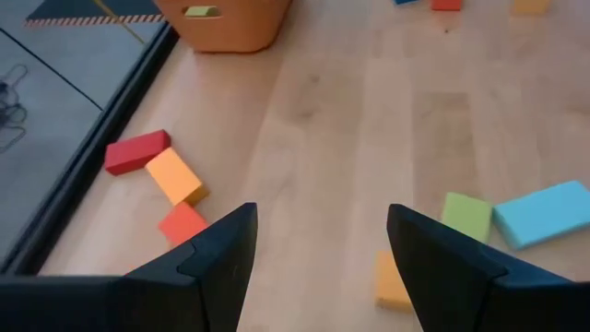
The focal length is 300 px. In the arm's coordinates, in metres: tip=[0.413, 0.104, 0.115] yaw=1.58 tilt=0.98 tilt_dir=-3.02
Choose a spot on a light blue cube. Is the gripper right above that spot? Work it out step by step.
Light blue cube: at (548, 213)
Where the gripper would land: (341, 295)
Error right in the picture ≈ 0.139 m
Error up in the picture ≈ 0.040 m
Picture right, in the arm's axes = (cos(yaw), sin(yaw)) = (cos(1.58), sin(1.58)) = (-0.009, 1.000)
Picture up, in the arm's axes = (-sin(yaw), cos(yaw)) = (-1.000, -0.009)
Move = error right * picture right + error up * picture up = 0.139 * (-0.009, 1.000) + 0.040 * (-1.000, -0.009) = (-0.041, 0.139) m
Goal = tip + move = (0.413, 0.104) + (-0.041, 0.139) = (0.372, 0.243) m
Length of the move = sqrt((-0.041)^2 + 0.139^2) = 0.145 m
Lined up (within 0.02 m)? 0.145 >= 0.02, so no
